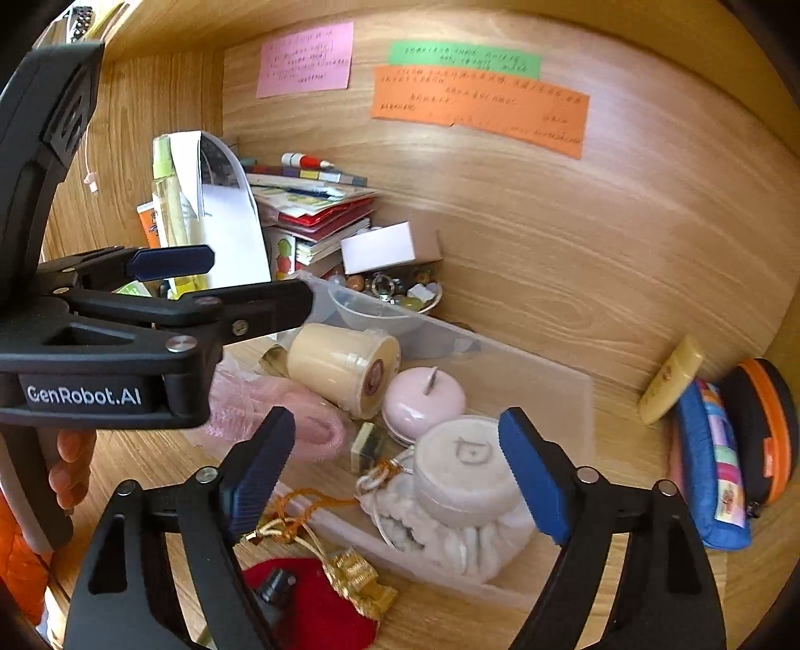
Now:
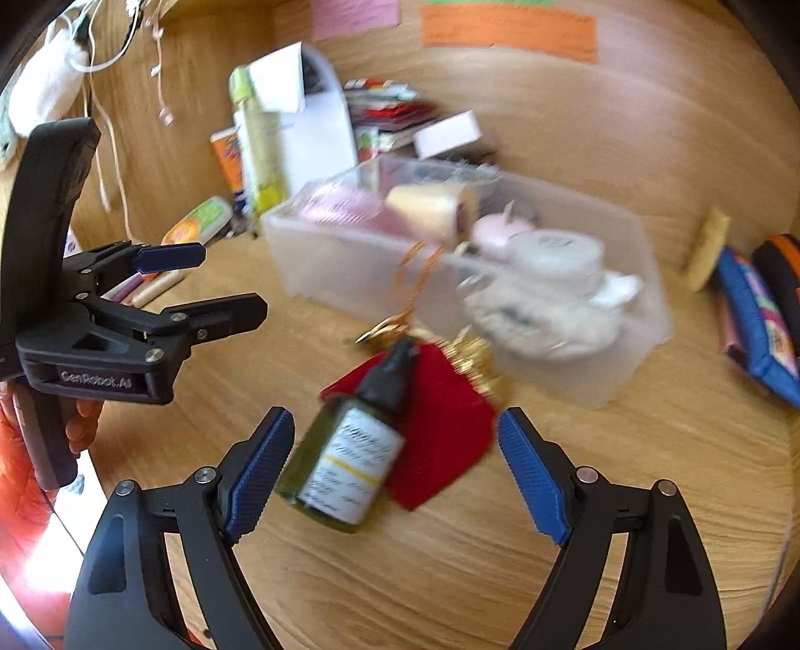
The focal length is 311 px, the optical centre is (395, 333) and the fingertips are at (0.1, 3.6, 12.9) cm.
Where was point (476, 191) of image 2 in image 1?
[396, 342]
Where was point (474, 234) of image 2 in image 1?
[388, 397]
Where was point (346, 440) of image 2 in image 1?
out of view
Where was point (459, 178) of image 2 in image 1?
[382, 315]
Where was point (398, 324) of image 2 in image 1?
[285, 531]
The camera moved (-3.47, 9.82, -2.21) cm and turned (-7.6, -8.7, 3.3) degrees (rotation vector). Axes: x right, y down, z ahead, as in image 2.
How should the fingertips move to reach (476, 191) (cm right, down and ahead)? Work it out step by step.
Match in image 1: (396, 342)
Lens distortion: too large to triangulate
Depth ≈ 26.4 cm
Right of the camera ≈ 7.6 cm
Down from the camera ≈ -13.4 cm
From the fingertips = (right, down, depth) - fingertips = (7.6, -13.4, 26.4) - (0.1, 3.6, 12.9) = (7.5, -17.0, 13.5) cm
Would the fingertips close on that exact spot? no
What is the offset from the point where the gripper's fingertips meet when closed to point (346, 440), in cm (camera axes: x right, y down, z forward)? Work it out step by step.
Match in image 1: out of view, so can't triangulate
Depth ≈ 11.2 cm
Right of the camera ≈ -1.9 cm
Down from the camera ≈ 4.1 cm
From the fingertips = (right, down, depth) - fingertips = (-1.9, 4.1, 11.2) - (0.1, 3.6, 12.9) = (-2.0, 0.5, -1.7) cm
Would the fingertips close on that exact spot? yes
